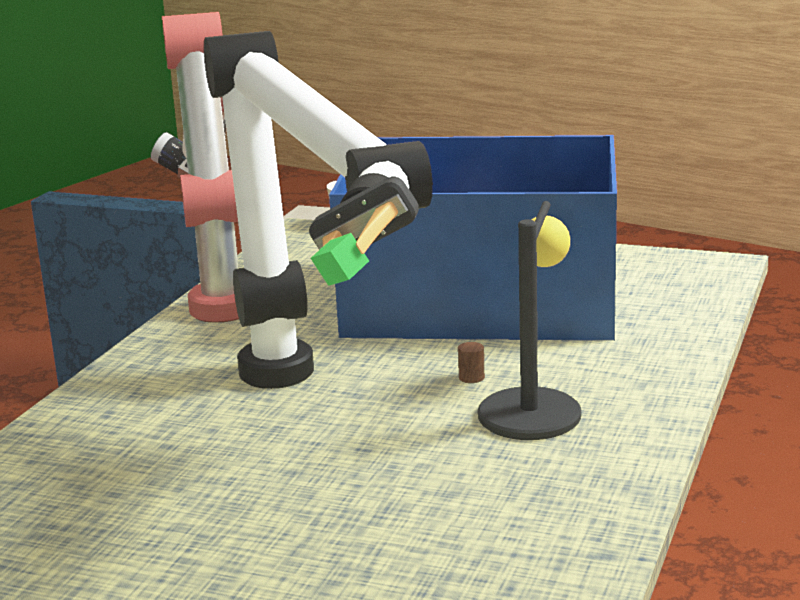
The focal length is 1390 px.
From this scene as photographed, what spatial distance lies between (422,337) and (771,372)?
7.181 ft

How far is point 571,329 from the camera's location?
1989 millimetres

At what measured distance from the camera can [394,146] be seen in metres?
1.64

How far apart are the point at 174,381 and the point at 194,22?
1.789 feet

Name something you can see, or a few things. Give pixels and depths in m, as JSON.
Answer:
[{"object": "cylinder", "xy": [471, 362], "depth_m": 1.864}]

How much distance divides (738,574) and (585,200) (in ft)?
4.62

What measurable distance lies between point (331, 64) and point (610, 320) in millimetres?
3990

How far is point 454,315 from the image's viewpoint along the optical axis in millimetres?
2004

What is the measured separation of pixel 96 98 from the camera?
19.755 feet

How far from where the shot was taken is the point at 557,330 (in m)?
1.99

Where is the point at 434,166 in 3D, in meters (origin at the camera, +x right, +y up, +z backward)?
(0.055, 0.214, -2.231)

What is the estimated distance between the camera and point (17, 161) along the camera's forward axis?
5734 millimetres

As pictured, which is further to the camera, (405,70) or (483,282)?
(405,70)

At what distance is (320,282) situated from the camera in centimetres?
225.5

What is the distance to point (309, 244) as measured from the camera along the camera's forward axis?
2430 millimetres

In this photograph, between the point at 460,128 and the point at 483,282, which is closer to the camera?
the point at 483,282

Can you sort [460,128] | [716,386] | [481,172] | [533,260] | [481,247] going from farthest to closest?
[460,128] > [481,172] > [481,247] > [716,386] > [533,260]

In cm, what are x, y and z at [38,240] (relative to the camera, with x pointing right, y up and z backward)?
(-95.7, 15.8, -368.9)
